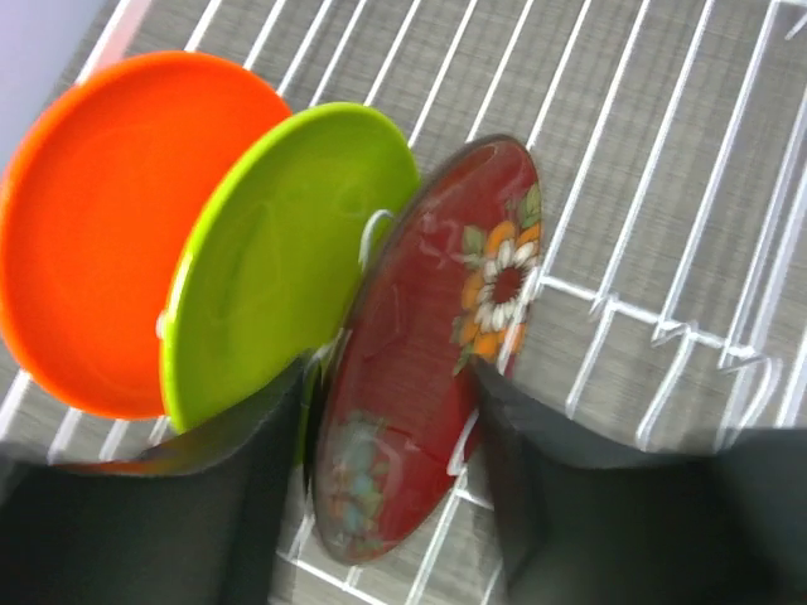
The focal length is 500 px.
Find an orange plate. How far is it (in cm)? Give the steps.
Location: (114, 175)
Edge pixels: (43, 386), (186, 54)
Apparent span = sqrt((186 - 43)**2 + (386 - 54)**2) = 361 px
Actual span ~ 12.0 cm
Depth = focal length * actual span / apparent span = 500 * 12.0 / 361 = 16.6 cm
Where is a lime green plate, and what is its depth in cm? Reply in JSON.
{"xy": [267, 274], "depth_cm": 15.4}
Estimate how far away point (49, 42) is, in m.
0.321
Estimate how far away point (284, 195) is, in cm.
15.5
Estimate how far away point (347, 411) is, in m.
0.118
